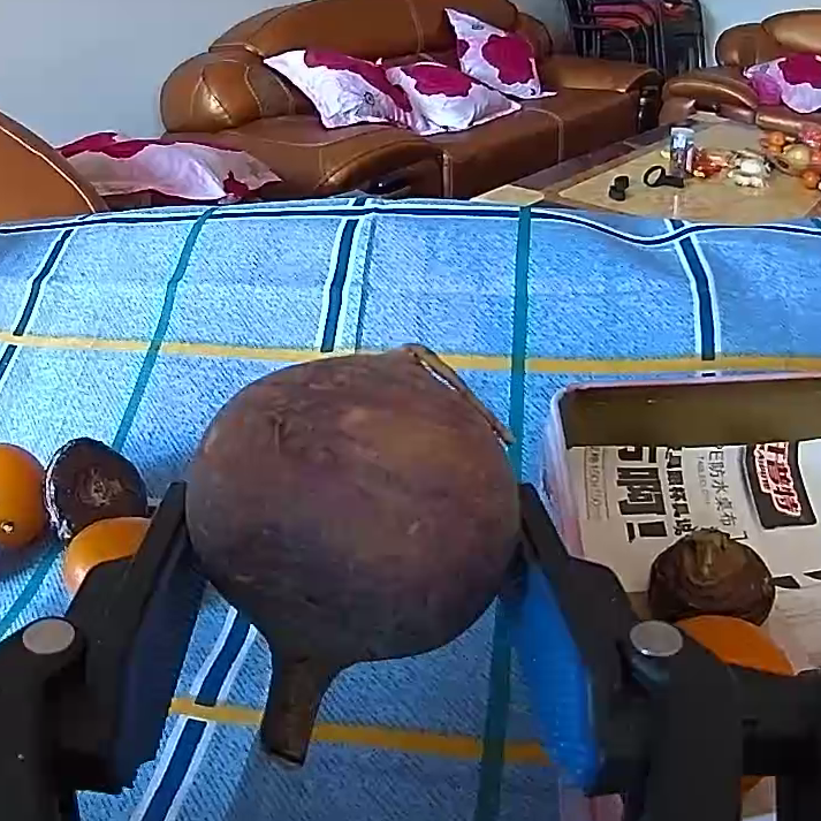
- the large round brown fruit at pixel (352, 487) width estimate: 4.3 cm
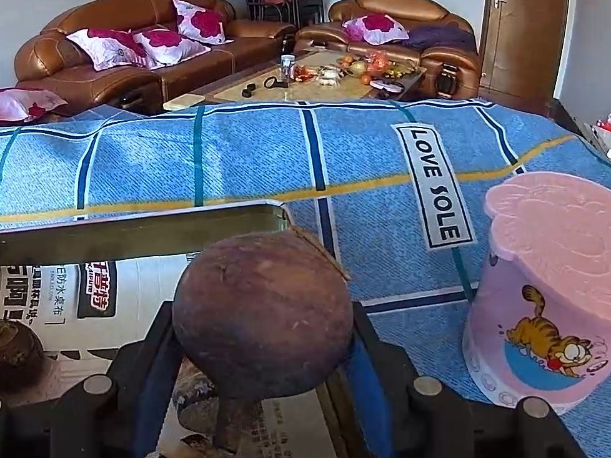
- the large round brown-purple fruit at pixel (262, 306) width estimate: 4.5 cm
